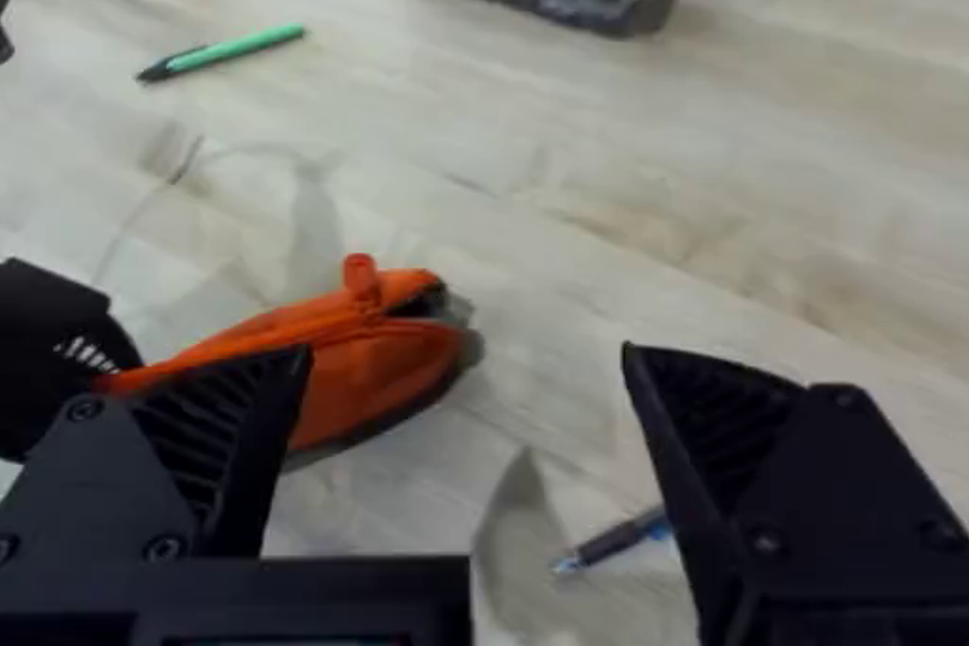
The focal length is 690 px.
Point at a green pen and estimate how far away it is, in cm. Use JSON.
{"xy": [220, 51], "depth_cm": 54.3}
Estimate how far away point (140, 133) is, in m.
0.545
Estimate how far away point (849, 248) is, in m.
0.390
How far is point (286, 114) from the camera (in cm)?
51.8
